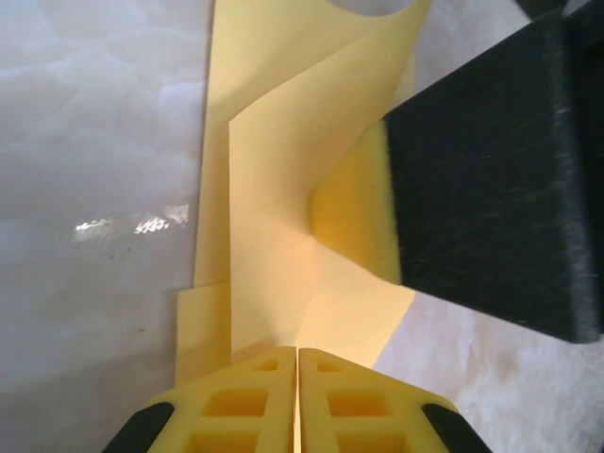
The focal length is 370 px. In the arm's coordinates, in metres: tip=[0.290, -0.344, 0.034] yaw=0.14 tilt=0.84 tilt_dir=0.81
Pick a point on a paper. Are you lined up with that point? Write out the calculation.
Paper: at (275, 217)
Spot straight below the gripper: (257, 349)
Gap right in the picture ≈ 0.006 m
Gap up in the picture ≈ 0.038 m
Picture right, in the arm's axes = (cos(yaw), sin(yaw)) = (cos(0.14), sin(0.14)) = (0.990, 0.140)
Picture up, in the arm's axes = (-sin(yaw), cos(yaw)) = (-0.140, 0.990)
Move = gap right × picture right + gap up × picture up = 0.006 × (0.990, 0.140) + 0.038 × (-0.140, 0.990) = (0.001, 0.038) m
New position = tip + move = (0.290, -0.344) + (0.001, 0.038) = (0.291, -0.306) m
Distance to move = √(0.001² + 0.038²) = 0.038 m
Lined up (within 0.02 m)? 0.038 ≥ 0.02, so no
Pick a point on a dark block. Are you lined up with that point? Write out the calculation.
Dark block: at (491, 180)
Spot straight below the gripper: (257, 349)
Gap right in the picture ≈ 0.002 m
Gap up in the picture ≈ 0.042 m
Picture right, in the arm's axes = (cos(yaw), sin(yaw)) = (cos(0.14), sin(0.14)) = (0.990, 0.140)
Picture up, in the arm's axes = (-sin(yaw), cos(yaw)) = (-0.140, 0.990)
Move = gap right × picture right + gap up × picture up = 0.002 × (0.990, 0.140) + 0.042 × (-0.140, 0.990) = (-0.004, 0.042) m
New position = tip + move = (0.290, -0.344) + (-0.004, 0.042) = (0.286, -0.302) m
Distance to move = √((-0.004)² + 0.042²) = 0.042 m
Lined up (within 0.02 m)? 0.042 ≥ 0.02, so no
